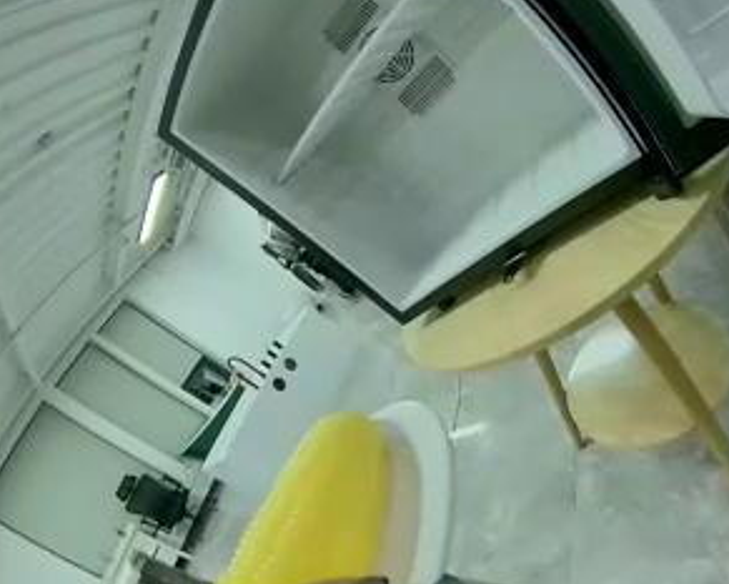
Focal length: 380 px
Q1. Tell me if point column 642, row 221 is beyond 0.2 meters from the camera.
A1. Yes.

Q2. What is the true 3D distance from the corn located at column 304, row 512 to point column 83, row 392? Report lengths in metres. Use a full sentence.
A2. Point column 83, row 392 lies at a distance from the corn located at column 304, row 512 of about 6.05 meters.

Q3. From this vantage point, how far off is the corn located at column 304, row 512? Report lengths in metres. Use a full sentence.
A3. The corn located at column 304, row 512 appears at a camera distance of 0.11 meters.

Q4. What is the depth value of point column 126, row 424? Report lengths in metres. Use a full sentence.
A4. The distance between the lens and point column 126, row 424 is 4.68 meters.

Q5. Can you tell how far point column 615, row 246 is from the camera? Report lengths in metres. Use a full sentence.
A5. Looking through the camera, point column 615, row 246 is about 0.34 meters away.

Q6. does the camera sit more than 9 meters from point column 93, row 292
A6. No.

Q7. 9 meters: is point column 219, row 266 farther than that from the camera?
A7. No.

